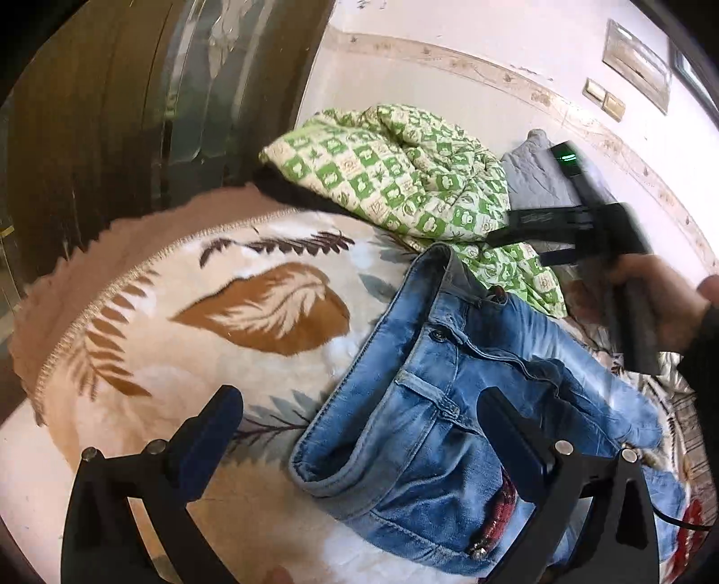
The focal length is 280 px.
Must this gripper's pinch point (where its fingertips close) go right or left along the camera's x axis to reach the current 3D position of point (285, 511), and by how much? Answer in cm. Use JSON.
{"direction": "left", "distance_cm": 4.3}

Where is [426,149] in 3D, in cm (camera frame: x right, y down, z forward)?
(15.0, -35.1, 52.4)

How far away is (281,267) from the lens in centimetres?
27.4

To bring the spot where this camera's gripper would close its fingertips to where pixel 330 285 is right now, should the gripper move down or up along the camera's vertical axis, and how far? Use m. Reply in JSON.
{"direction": "up", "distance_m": 0.060}

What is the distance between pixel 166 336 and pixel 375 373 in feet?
0.57

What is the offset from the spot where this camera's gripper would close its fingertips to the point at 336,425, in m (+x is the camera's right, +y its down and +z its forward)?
(-0.014, 0.041, 0.038)

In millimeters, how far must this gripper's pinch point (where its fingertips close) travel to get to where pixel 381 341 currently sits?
100

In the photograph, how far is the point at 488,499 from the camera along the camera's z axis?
131 mm

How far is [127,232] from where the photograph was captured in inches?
10.44

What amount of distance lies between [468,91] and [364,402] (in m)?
1.02

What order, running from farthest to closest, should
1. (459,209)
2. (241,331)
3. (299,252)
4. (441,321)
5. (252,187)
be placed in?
(252,187) > (459,209) > (299,252) > (441,321) > (241,331)

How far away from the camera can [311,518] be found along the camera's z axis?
0.418ft

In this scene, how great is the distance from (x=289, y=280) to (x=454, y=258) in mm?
201

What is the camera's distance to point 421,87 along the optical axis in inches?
28.82

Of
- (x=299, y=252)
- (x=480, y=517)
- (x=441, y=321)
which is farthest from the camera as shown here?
(x=299, y=252)

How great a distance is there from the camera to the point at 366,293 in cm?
31.2

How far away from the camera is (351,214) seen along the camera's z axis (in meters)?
0.47

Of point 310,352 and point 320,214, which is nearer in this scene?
point 310,352

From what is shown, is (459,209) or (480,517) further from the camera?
(459,209)

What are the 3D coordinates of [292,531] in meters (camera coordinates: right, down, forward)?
(-0.038, 0.128, 0.118)

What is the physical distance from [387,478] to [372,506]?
1.9 cm

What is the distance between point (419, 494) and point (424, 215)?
0.41m

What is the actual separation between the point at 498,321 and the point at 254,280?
27.8 centimetres

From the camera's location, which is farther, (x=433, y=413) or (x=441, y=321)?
(x=441, y=321)

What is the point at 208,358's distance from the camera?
18.9cm

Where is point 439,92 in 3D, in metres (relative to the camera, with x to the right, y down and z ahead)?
(0.285, -0.758, 0.717)

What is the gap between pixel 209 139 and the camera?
65.6 cm
